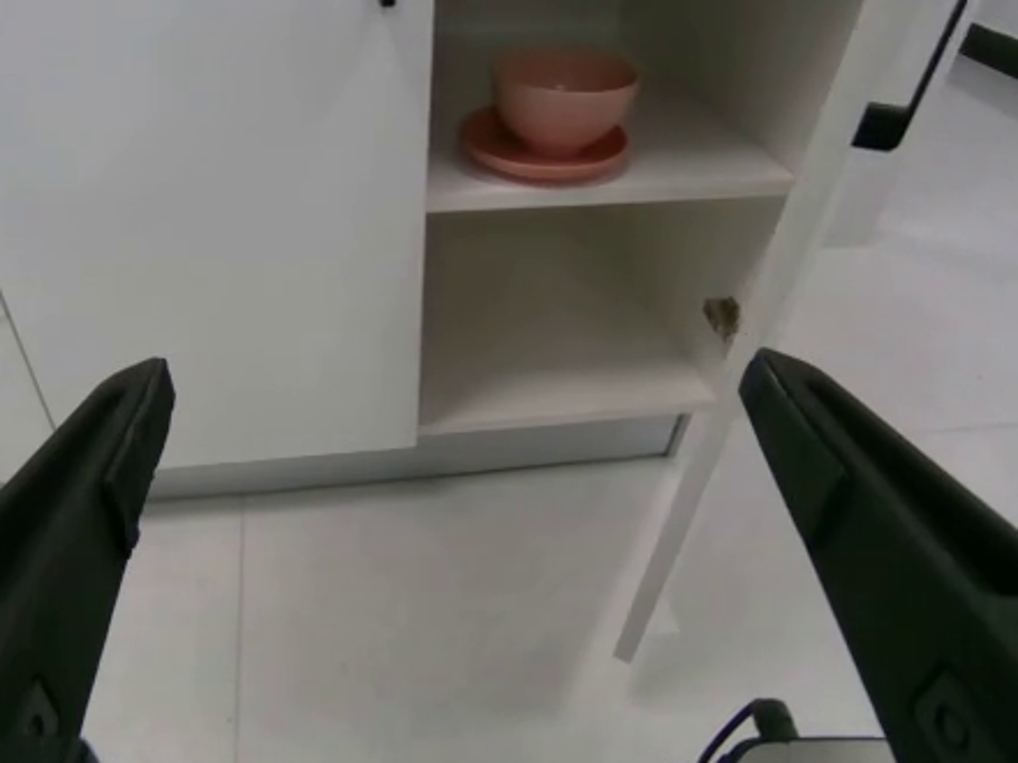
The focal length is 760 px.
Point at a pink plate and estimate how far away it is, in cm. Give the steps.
Pixel: (540, 167)
Edge pixels: (458, 136), (622, 164)
Span in the image = √((622 − 458)² + (164 − 136)²) = 166 px
True span ≈ 16.0 cm
Depth = focal length × true span ÷ span in the image = 760 × 16.0 ÷ 166 = 73.3 cm
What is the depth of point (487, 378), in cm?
88.0
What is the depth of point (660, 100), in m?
0.852
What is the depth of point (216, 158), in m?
0.613
